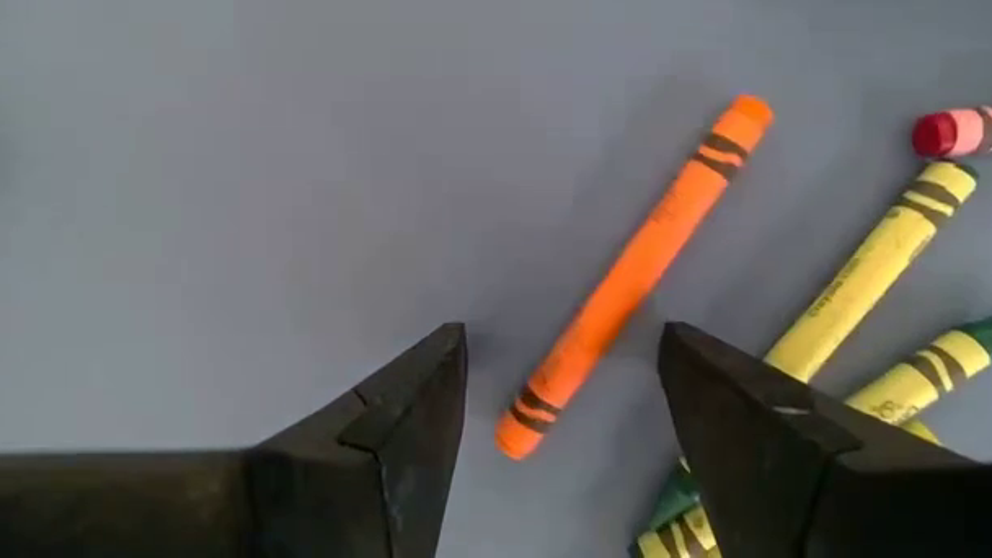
Input: What up/down adjustment of the end effector, in its own frame, centers it on the red crayon seen at (989, 128)?
(A) up 4 cm
(B) down 4 cm
Output: A
Input: Which way and how far, horizontally and vertically, to line the fingers up with the yellow crayon seen at (929, 204)?
(A) left 7 cm, down 3 cm
(B) right 7 cm, up 3 cm
(C) right 7 cm, down 3 cm
(D) left 7 cm, up 3 cm
Output: B
Input: State the distance between the gripper fingertips and the orange crayon seen at (695, 190).
(A) 2 cm
(B) 4 cm
(C) 7 cm
(D) 1 cm
Output: B
Input: Left/right offset of the red crayon seen at (989, 128) with respect to the end effector?
(A) left 8 cm
(B) right 8 cm
Output: B
Input: So how far away from us is the red crayon seen at (989, 128) in this picture?
(A) 5 cm
(B) 10 cm
Output: B
